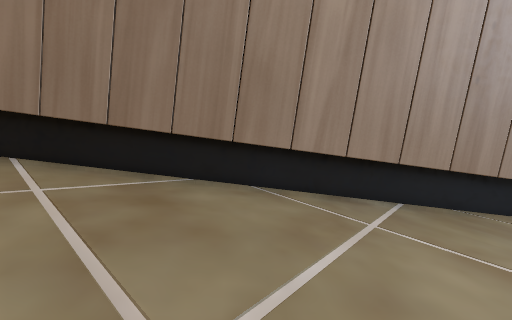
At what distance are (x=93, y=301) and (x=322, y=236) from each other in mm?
232

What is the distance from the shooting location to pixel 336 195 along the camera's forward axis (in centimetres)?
53.5

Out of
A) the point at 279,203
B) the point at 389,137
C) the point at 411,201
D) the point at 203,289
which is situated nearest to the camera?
the point at 203,289

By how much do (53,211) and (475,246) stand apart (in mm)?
529

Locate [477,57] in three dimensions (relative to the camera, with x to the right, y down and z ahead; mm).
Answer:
(444, -206, 491)

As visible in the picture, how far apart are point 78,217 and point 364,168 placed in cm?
50.7

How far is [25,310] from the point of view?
0.437ft

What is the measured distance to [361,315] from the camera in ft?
0.546

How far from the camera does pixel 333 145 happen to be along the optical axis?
48.8 cm

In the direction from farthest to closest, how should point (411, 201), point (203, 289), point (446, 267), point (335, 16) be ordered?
1. point (411, 201)
2. point (335, 16)
3. point (446, 267)
4. point (203, 289)

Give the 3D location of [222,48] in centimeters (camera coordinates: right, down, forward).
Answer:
(-6.1, -20.4, 44.7)

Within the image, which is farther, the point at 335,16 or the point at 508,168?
the point at 508,168

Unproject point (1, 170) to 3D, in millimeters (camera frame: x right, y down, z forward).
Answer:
(-396, 16, 380)

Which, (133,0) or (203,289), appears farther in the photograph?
(133,0)

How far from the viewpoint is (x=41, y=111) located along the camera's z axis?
1.426ft

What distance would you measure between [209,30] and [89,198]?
0.337m

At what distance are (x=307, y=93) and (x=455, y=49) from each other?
12.22 inches

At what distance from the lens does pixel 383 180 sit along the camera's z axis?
540 millimetres

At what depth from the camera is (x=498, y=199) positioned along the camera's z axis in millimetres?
571

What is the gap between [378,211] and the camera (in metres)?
0.452

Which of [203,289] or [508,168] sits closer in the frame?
[203,289]

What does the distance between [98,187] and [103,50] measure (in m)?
0.246

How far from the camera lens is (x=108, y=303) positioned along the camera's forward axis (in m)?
0.146
